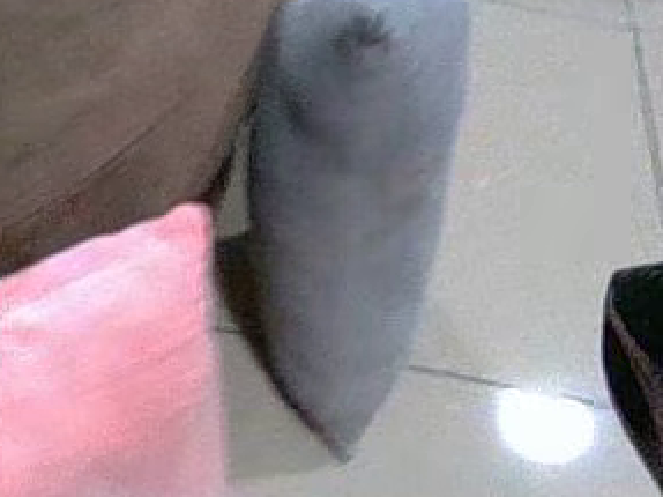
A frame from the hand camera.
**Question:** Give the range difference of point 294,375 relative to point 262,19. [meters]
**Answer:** 0.149

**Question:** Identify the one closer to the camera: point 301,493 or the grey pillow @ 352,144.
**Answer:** grey pillow @ 352,144

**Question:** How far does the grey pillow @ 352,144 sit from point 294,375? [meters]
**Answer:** 0.238

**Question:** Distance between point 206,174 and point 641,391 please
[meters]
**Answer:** 0.548

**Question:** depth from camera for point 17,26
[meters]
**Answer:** 0.477

